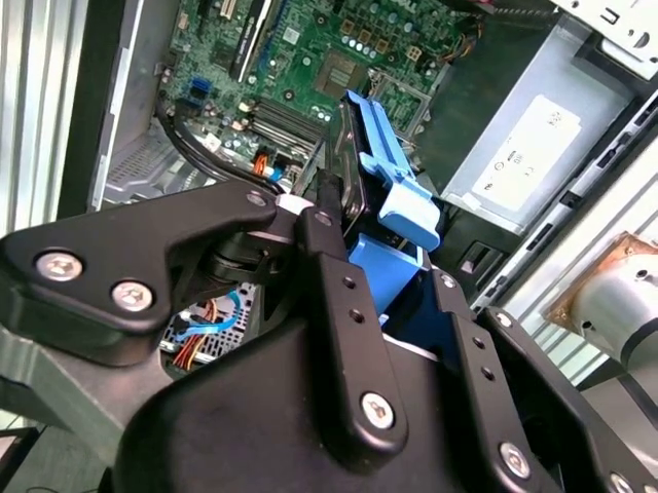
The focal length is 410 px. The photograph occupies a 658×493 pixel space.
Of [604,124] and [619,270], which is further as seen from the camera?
[619,270]

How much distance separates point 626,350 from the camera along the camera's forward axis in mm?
478

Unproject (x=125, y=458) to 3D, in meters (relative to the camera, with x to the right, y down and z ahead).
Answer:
(-0.026, 0.028, 0.053)

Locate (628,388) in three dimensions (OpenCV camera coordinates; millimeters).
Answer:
(369, 177, 493)

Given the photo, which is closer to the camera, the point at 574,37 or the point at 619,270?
the point at 574,37

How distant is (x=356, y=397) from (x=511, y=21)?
0.35 meters

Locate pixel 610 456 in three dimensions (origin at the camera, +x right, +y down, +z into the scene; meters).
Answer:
(0.058, 0.044, 0.083)

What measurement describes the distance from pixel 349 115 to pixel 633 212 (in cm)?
46.7

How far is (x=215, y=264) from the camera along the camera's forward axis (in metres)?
0.10

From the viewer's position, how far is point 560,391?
96 millimetres

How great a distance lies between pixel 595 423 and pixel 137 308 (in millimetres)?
99

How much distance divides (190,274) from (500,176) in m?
0.27

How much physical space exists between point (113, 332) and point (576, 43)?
30.5cm

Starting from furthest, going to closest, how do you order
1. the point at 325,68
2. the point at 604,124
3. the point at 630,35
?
1. the point at 325,68
2. the point at 604,124
3. the point at 630,35

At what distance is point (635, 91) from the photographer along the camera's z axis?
26.5 centimetres

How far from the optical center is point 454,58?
1.282 ft

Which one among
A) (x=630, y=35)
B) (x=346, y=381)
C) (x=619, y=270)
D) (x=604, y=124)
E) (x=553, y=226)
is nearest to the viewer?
(x=346, y=381)

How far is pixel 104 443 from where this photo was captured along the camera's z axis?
61 millimetres

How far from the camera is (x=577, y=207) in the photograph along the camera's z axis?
302mm

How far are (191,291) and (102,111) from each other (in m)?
0.23

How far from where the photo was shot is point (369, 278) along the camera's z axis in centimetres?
12.8

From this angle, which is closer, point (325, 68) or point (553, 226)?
point (553, 226)

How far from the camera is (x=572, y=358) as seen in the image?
0.63m
